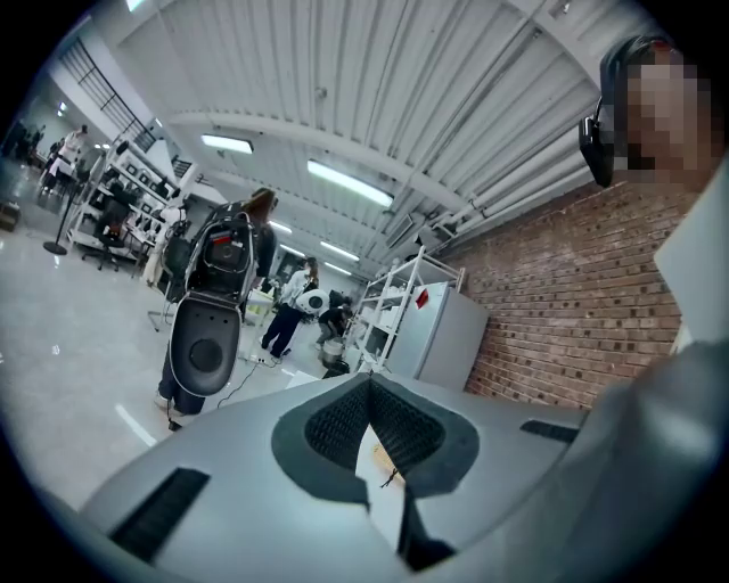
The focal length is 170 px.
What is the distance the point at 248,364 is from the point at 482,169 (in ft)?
11.387

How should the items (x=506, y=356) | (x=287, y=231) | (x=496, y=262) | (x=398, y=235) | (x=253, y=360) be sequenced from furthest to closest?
(x=287, y=231)
(x=398, y=235)
(x=253, y=360)
(x=496, y=262)
(x=506, y=356)

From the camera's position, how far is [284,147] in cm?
212.8

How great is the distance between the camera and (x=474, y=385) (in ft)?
3.932

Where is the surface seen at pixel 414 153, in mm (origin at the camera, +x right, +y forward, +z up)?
(536, 1657, 1580)

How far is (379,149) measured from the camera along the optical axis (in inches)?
69.50

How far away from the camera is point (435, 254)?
296.1cm

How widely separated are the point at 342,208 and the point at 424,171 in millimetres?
2067

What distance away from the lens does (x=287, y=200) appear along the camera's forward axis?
3.628m

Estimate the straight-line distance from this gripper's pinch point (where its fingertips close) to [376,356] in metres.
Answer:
1.953

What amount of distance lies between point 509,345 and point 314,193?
12.849 feet

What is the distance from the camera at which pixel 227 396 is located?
3.488ft

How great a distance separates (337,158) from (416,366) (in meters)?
2.751

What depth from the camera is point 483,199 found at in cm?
141.3

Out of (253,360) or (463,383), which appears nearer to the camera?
(463,383)

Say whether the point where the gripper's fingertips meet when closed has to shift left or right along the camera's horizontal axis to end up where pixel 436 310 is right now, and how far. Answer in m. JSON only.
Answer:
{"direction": "right", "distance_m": 0.500}

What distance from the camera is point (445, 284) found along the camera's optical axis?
123.6cm

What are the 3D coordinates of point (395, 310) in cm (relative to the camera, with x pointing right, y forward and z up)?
(32.8, 198.2, -24.8)

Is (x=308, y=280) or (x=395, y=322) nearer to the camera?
(x=395, y=322)

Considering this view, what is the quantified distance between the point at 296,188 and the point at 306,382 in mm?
3875

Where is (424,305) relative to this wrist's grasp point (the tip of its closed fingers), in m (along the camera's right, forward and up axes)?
(0.467, 1.291, -0.087)

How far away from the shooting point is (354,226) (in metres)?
3.831

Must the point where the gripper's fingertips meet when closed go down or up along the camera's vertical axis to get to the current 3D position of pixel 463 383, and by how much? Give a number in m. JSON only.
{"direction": "down", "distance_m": 0.726}

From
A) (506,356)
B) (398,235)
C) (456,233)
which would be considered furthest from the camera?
(398,235)

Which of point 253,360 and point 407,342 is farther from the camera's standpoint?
point 253,360

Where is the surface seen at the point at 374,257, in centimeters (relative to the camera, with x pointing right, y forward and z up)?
(18.1, 476.7, 87.6)

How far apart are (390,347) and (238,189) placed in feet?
17.930
